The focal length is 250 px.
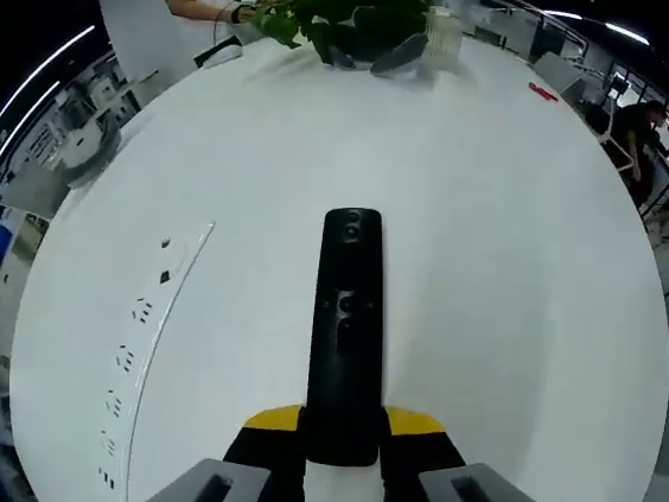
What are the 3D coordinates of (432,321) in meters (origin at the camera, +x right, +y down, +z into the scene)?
(0.060, 0.042, 0.141)

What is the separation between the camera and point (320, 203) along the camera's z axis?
0.192 metres

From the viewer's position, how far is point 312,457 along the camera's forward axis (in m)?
0.088

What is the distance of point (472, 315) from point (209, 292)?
0.180 metres

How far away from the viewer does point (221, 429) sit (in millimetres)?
115

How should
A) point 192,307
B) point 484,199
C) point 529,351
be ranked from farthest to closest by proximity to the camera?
1. point 484,199
2. point 192,307
3. point 529,351

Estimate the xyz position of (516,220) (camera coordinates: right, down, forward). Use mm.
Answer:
(157, -32, 175)

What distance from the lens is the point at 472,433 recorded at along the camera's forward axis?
10.2cm

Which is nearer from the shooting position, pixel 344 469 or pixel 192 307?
pixel 344 469

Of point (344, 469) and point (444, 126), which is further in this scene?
point (444, 126)

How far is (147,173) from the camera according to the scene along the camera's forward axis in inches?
10.06

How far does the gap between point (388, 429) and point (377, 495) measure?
71 millimetres

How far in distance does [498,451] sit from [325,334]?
13.6 centimetres

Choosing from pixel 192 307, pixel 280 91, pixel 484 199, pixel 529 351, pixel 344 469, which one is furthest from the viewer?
pixel 280 91

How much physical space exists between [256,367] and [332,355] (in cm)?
5.5

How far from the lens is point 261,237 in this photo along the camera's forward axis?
0.181 m

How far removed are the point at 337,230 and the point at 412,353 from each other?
8.4cm

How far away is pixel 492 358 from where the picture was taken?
0.124 m

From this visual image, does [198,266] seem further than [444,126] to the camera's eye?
No

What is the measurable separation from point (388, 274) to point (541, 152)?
0.966 feet

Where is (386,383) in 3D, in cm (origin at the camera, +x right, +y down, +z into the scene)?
(2.9, 7.4, 12.4)

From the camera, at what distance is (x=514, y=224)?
173 millimetres

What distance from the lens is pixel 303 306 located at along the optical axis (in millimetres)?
152
